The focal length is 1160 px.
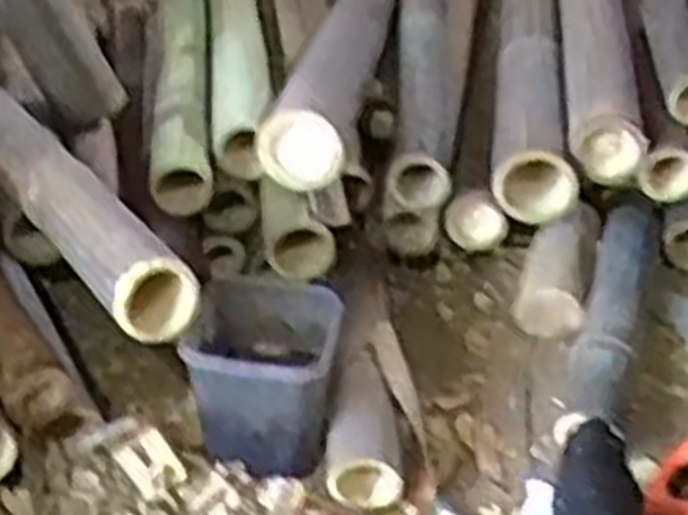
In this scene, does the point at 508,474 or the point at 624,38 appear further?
the point at 624,38

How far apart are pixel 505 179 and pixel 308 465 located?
0.305 metres

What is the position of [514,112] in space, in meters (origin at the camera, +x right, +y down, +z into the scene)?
(0.158, -0.136, 1.093)

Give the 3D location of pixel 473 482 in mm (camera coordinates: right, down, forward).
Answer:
(99, 174, 910)

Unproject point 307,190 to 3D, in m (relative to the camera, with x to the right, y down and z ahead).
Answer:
(-0.032, -0.058, 1.013)

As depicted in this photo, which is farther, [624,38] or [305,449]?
[624,38]

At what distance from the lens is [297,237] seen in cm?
104.6

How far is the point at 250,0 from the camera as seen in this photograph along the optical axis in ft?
4.539

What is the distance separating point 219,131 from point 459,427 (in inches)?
14.20

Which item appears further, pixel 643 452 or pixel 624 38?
pixel 624 38

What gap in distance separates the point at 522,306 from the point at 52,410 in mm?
433

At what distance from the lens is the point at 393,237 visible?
109.6cm

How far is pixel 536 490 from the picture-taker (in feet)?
2.904

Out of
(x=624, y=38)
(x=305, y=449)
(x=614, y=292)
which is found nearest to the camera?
(x=305, y=449)

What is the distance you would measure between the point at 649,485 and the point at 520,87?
41.2 centimetres

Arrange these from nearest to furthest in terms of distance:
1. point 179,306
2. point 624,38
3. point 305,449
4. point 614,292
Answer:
point 179,306
point 305,449
point 614,292
point 624,38

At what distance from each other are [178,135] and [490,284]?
33.1cm

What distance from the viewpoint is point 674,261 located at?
1144 millimetres

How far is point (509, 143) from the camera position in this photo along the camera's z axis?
105.2cm

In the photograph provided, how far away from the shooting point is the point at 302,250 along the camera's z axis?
1052 millimetres

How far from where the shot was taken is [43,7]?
110.8 cm

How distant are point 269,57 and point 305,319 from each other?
0.446 m

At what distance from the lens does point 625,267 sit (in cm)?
105.4
